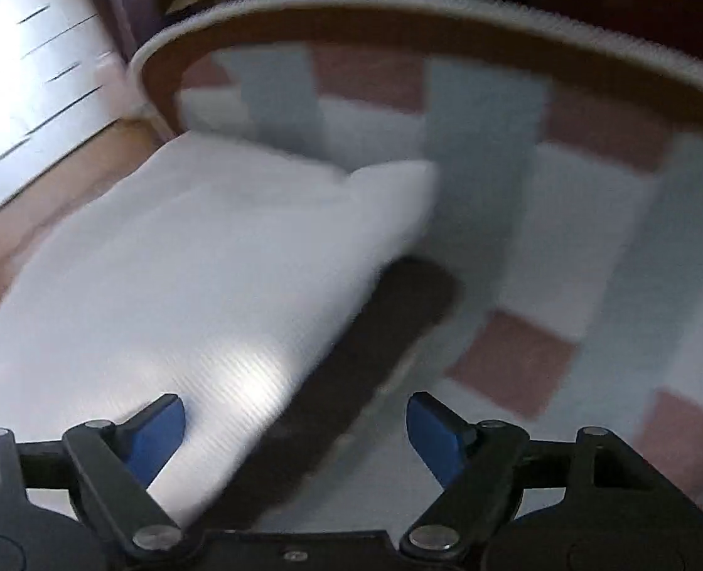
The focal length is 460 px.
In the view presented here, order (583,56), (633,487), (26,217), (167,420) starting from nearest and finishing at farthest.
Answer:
(633,487) → (167,420) → (583,56) → (26,217)

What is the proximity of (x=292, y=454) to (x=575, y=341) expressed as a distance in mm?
198

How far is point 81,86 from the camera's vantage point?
117.5cm

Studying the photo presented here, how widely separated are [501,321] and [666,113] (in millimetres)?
177

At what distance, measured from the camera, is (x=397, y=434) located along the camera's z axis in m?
0.279

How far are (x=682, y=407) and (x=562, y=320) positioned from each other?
10.3 cm

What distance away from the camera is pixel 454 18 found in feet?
0.695

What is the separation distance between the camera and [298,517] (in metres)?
0.254

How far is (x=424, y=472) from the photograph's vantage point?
25.7 centimetres

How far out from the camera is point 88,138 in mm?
1250

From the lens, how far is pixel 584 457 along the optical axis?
0.079m

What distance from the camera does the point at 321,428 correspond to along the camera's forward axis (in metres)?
0.297

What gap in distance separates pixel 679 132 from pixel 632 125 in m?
0.028

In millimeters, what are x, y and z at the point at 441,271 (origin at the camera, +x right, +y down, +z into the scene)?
(69, -11, 358)

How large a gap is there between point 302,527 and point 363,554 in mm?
224

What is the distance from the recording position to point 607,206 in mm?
255

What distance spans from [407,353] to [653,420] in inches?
6.80

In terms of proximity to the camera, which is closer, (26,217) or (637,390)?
(637,390)

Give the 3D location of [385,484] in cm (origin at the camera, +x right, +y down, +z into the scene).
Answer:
(2.2, 11.5, 25.7)

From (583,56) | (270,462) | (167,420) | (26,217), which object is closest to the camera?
(167,420)

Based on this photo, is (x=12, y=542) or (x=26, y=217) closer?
(x=12, y=542)

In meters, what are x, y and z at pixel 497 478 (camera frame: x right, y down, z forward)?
(0.026, 0.033, 0.074)

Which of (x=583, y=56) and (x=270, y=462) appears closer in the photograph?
(x=583, y=56)
